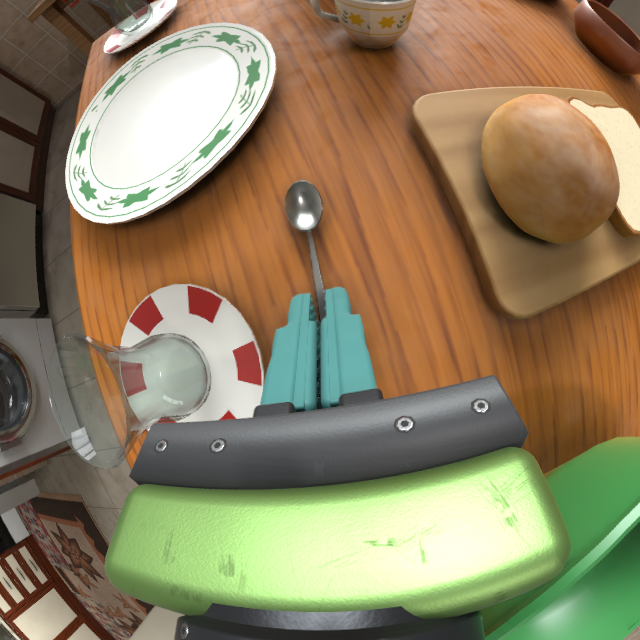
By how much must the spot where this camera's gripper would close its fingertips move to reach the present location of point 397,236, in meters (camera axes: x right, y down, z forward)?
(0.041, -0.043, 0.002)

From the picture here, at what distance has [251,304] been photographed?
0.165 metres

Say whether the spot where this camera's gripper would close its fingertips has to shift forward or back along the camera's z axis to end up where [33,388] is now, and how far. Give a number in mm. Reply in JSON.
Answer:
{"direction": "forward", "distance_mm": 659}

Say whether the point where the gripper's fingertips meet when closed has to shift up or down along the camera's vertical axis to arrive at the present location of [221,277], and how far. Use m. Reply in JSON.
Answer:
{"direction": "up", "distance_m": 0.022}

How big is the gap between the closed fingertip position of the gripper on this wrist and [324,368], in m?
0.060

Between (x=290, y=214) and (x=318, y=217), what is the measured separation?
0.016 metres

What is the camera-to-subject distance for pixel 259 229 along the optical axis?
16.4cm

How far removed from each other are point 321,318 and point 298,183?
0.252ft

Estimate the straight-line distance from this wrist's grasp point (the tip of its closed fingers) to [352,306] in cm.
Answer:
1.7

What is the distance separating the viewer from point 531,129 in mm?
89

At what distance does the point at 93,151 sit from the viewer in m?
0.169

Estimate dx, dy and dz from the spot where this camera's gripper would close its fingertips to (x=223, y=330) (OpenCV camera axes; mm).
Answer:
(-56, 9, 5)

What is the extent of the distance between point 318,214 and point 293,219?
0.55 inches

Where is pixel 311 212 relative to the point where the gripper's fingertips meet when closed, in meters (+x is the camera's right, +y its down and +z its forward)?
(-0.007, -0.057, 0.004)

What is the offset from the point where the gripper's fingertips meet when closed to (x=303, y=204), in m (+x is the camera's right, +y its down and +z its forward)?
(-0.011, -0.062, 0.005)

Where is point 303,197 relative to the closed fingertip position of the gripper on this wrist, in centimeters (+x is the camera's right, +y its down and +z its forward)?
(-1.1, -6.7, 0.4)

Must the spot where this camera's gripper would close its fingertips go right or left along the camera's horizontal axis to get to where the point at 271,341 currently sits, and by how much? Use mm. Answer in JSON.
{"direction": "left", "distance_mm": 29}

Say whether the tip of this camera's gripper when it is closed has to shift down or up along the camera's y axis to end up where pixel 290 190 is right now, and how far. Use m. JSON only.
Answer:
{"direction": "up", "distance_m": 0.069}

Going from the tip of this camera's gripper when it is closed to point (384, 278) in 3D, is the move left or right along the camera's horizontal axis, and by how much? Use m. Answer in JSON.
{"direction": "right", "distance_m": 0.033}

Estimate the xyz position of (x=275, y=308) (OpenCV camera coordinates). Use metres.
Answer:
(-0.025, -0.006, 0.164)
